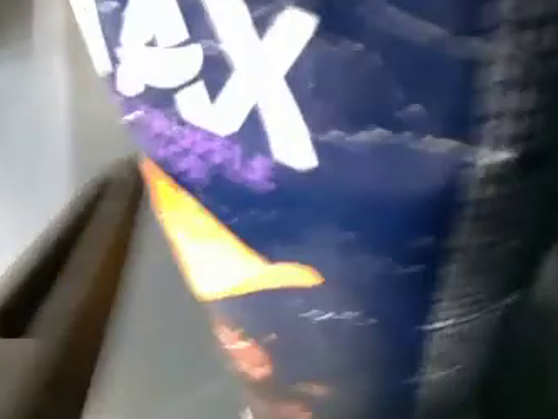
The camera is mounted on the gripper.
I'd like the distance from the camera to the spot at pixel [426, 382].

Its depth is about 8.5 cm.

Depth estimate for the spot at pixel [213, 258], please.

That's 7.9 cm.

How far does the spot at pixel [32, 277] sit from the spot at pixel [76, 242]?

Straight line: 1.1 cm.

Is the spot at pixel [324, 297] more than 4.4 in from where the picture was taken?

no

